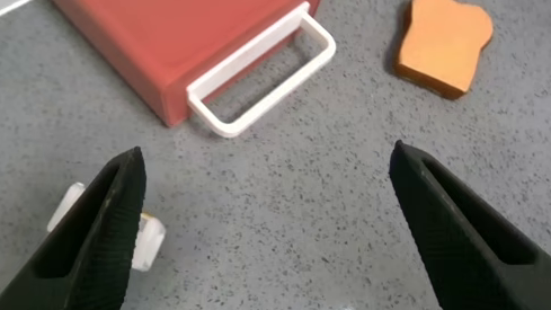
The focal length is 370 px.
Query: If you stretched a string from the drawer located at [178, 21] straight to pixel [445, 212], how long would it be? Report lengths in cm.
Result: approx. 27.4 centimeters
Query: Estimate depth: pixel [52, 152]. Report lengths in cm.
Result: approx. 31.6 centimeters
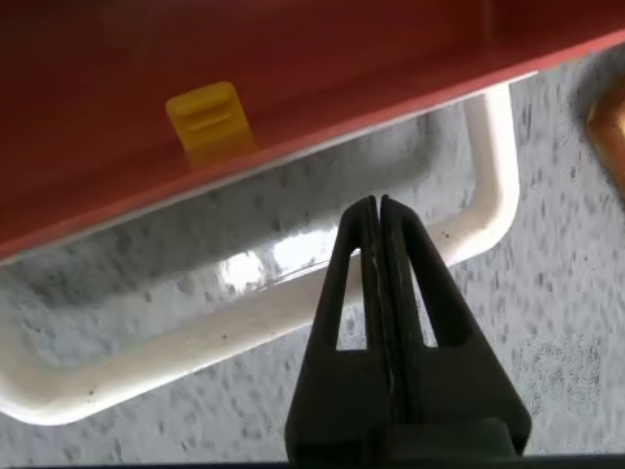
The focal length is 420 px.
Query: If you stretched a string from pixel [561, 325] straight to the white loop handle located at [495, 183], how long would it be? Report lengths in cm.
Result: approx. 9.9 centimeters
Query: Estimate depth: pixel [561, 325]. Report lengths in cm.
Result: approx. 19.1 centimeters
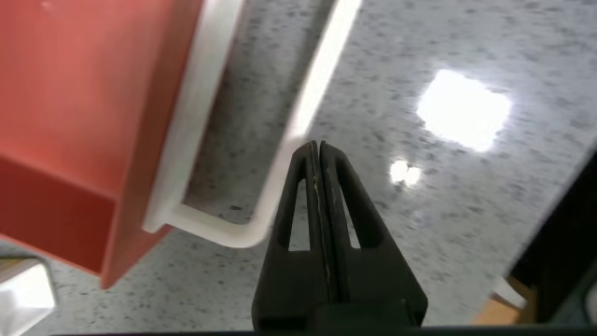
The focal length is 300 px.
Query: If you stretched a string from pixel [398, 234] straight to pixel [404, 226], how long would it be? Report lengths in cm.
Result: approx. 0.6 centimeters
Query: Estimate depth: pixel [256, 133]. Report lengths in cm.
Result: approx. 16.9 centimeters
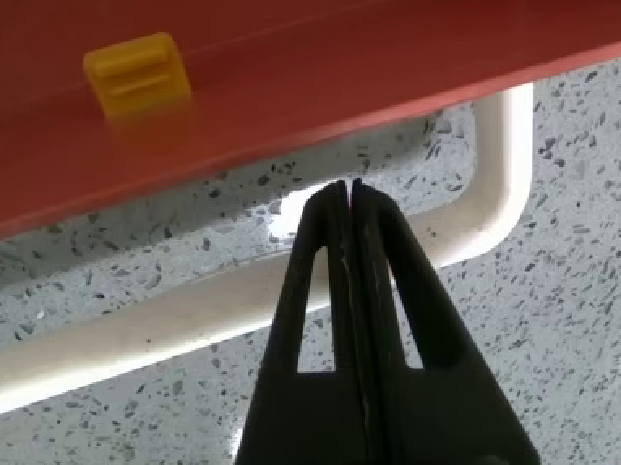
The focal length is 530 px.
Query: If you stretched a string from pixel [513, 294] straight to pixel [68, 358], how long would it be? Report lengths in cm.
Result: approx. 14.3 centimeters
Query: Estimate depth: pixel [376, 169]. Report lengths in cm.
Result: approx. 14.9 centimeters
